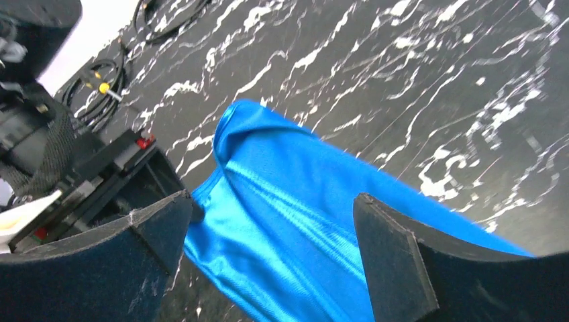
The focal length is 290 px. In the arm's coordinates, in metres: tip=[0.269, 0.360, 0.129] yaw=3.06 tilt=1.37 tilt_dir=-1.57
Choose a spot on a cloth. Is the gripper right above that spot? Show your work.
Cloth: pixel (271, 245)
Spot straight below the gripper: (323, 240)
Error right in the image ≈ -0.046 m
Error up in the image ≈ 0.000 m
Image right, in the arm's axes = (cos(yaw), sin(yaw)) = (cos(3.06), sin(3.06)) = (-0.997, 0.082)
Image up, in the arm's axes = (-sin(yaw), cos(yaw)) = (-0.082, -0.997)
Move = error right × image right + error up × image up = -0.046 × (-0.997, 0.082) + 0.000 × (-0.082, -0.997) = (0.046, -0.004) m
Target = tip + move = (0.269, 0.360) + (0.046, -0.004) = (0.315, 0.356) m
Distance to move = √(0.046² + (-0.004)²) = 0.046 m
Lined up (within 0.02 m)? 0.046 ≥ 0.02, so no
